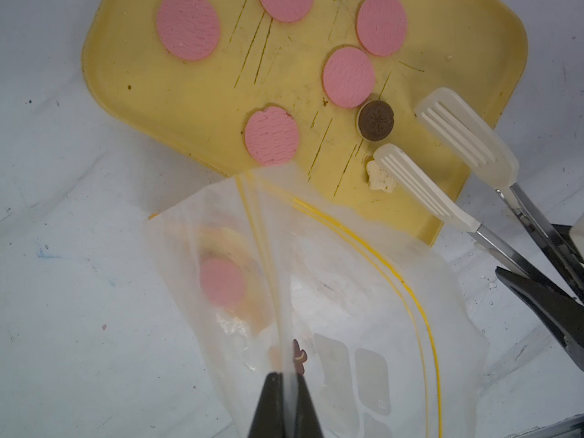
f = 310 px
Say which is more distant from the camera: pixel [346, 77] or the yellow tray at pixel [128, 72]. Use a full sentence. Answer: From the camera's viewpoint, the farther of pixel [346, 77] and the yellow tray at pixel [128, 72] is pixel [346, 77].
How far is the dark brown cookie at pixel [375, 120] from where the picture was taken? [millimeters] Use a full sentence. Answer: The range from the camera to the dark brown cookie at pixel [375, 120] is 255 millimetres.
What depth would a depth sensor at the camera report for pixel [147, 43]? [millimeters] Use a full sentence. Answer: From the look of it, pixel [147, 43] is 204 millimetres from the camera.
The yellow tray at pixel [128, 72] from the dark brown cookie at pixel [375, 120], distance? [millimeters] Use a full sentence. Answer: The vector from the yellow tray at pixel [128, 72] to the dark brown cookie at pixel [375, 120] has a length of 189 millimetres.
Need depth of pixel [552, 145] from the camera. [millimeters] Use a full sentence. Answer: Along the camera's viewing axis, pixel [552, 145] is 314 millimetres out.
